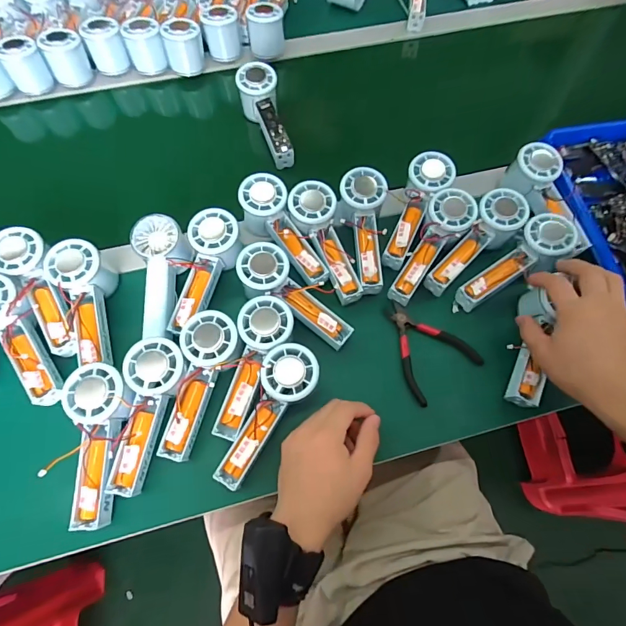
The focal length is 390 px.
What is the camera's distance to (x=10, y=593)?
0.874 meters

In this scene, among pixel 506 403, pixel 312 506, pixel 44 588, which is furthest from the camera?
pixel 44 588

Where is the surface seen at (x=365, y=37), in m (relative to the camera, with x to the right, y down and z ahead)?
(0.095, -0.486, 0.707)

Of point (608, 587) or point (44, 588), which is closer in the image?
point (608, 587)

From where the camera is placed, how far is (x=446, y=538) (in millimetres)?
470

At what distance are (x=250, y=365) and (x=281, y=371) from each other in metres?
0.044

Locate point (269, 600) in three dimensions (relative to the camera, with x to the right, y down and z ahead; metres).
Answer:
(-0.033, 0.221, 0.298)

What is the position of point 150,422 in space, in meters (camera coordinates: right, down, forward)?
(-0.161, 0.110, 0.394)

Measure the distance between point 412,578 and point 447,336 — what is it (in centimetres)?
29.7

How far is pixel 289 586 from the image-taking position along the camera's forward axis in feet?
1.034

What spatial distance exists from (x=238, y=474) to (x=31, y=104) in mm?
683

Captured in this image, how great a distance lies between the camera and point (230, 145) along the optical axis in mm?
841

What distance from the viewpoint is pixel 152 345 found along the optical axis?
15.74 inches

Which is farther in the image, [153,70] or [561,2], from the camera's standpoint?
[561,2]

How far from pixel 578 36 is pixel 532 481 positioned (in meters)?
1.064

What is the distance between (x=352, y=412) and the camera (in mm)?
377

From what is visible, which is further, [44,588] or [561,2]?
[44,588]

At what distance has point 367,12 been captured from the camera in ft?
2.395

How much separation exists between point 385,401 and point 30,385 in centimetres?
37.6

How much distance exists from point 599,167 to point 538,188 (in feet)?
0.409

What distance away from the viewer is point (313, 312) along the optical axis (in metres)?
0.444

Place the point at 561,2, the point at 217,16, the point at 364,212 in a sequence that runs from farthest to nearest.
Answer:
the point at 561,2 → the point at 217,16 → the point at 364,212

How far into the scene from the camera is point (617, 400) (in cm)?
32.6
